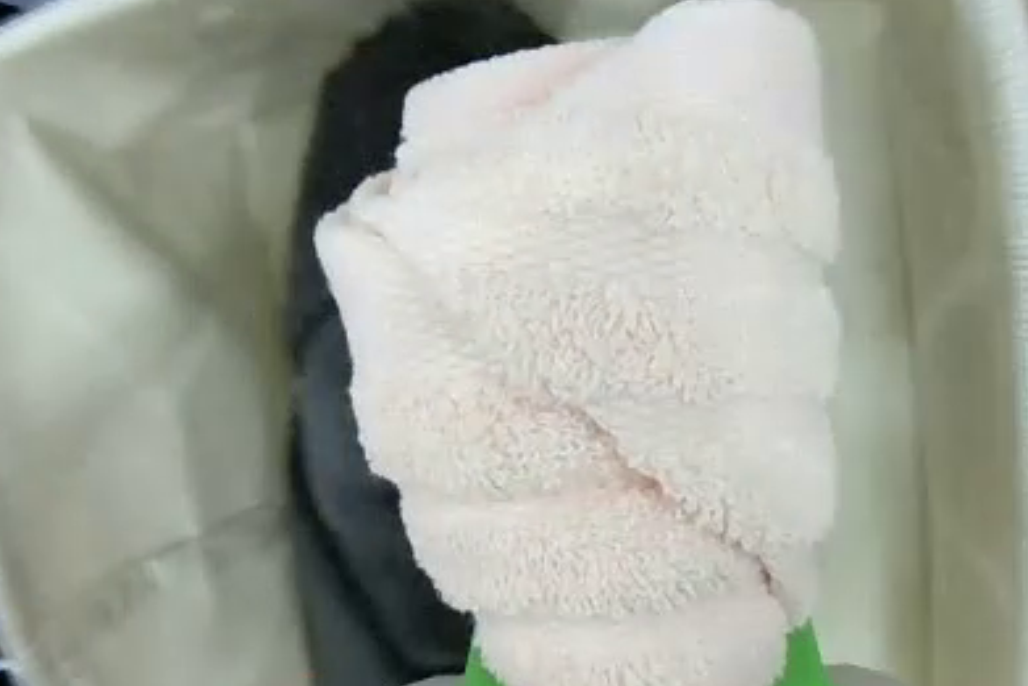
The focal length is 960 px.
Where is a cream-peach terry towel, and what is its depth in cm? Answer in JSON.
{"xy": [577, 282], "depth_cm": 10.5}
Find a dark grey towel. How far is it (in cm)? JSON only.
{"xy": [379, 629], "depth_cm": 23.8}
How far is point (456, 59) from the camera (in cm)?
20.7
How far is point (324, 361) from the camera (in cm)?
22.3
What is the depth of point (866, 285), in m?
0.259
